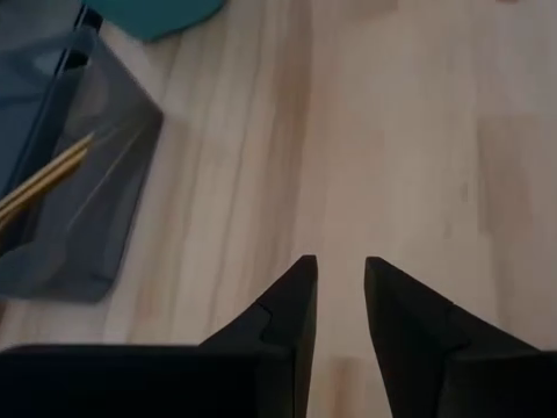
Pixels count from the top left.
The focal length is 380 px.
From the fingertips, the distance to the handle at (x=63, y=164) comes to 0.288m.
